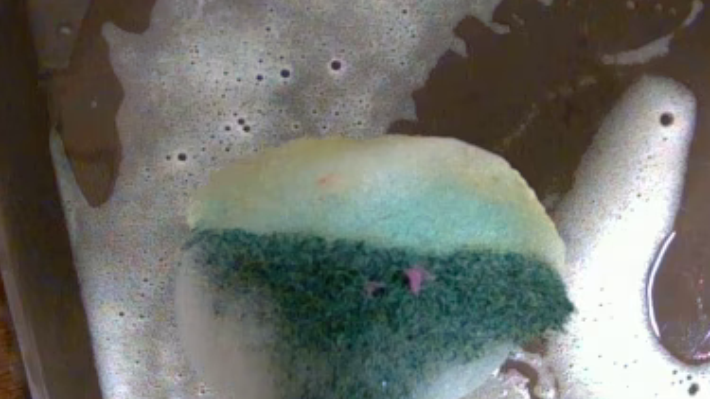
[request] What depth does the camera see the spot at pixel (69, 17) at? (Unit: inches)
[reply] 6.0
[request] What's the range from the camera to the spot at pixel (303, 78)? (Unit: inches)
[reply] 6.3
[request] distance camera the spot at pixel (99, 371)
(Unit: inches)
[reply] 6.5
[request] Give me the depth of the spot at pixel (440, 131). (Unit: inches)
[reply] 6.4
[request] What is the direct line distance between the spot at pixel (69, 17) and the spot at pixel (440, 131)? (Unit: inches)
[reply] 3.9
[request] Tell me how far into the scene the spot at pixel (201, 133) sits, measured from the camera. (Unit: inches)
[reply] 6.3
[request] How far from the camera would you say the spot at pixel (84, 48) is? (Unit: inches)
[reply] 6.1
